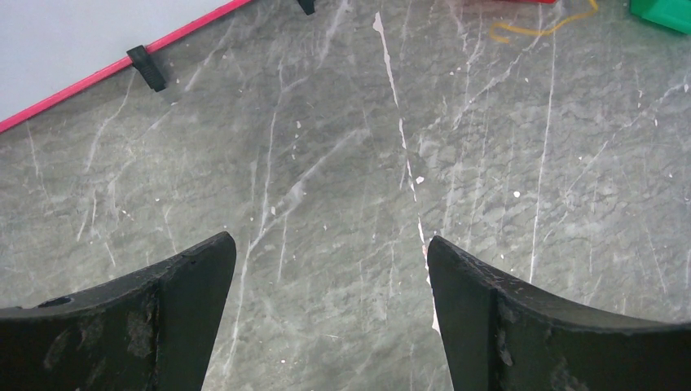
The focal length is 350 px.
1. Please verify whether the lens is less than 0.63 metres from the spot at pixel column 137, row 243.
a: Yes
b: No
a
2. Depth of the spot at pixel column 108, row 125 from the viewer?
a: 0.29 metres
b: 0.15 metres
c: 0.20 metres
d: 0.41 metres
a
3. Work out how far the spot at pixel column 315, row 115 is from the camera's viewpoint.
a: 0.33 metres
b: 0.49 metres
a
